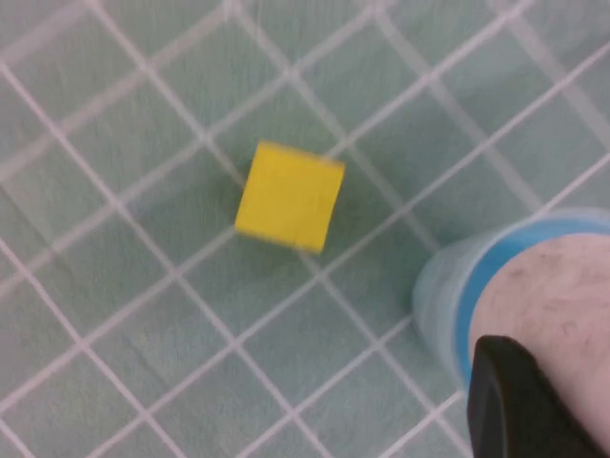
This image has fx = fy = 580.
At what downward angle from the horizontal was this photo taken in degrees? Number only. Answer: 83
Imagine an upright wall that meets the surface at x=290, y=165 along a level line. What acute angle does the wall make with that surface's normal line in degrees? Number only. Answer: 1
